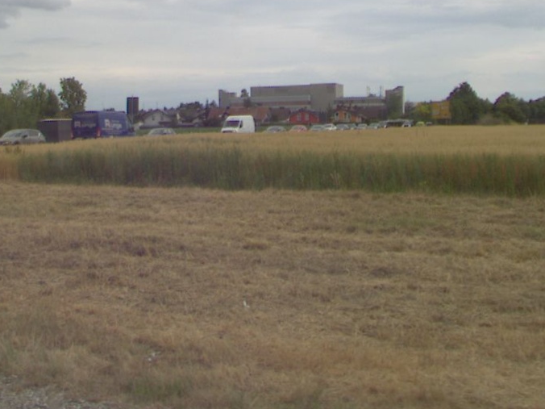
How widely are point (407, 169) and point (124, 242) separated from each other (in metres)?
10.0

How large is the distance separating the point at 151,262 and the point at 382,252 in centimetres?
312

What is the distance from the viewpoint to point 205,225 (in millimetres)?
13089

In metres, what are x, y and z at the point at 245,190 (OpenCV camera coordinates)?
(-0.70, -0.33, 19.51)

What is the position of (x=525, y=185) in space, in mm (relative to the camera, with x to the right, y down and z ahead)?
(5560, -451, 18620)

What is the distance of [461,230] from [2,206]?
8.75 m

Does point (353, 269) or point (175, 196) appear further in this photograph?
point (175, 196)

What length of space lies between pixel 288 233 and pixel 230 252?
2.26 meters

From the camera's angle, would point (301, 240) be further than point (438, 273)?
Yes

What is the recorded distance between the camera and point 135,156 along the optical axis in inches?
857

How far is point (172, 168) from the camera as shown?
20973 millimetres

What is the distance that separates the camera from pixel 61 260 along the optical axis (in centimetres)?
933

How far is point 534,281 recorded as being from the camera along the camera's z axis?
353 inches

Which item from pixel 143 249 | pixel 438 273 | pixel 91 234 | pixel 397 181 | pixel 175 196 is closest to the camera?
pixel 438 273

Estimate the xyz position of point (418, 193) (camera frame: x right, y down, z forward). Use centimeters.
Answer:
(316, -27, 1820)

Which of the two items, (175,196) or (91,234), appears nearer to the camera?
(91,234)

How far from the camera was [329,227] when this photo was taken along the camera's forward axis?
42.9 feet

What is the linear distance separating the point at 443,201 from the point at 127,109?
5776 cm

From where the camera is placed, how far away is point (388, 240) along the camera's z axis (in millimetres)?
11525

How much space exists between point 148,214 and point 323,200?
4.04 metres

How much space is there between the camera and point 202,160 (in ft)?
69.3

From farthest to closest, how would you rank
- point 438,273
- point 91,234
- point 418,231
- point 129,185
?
point 129,185 → point 418,231 → point 91,234 → point 438,273

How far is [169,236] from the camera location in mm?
11863
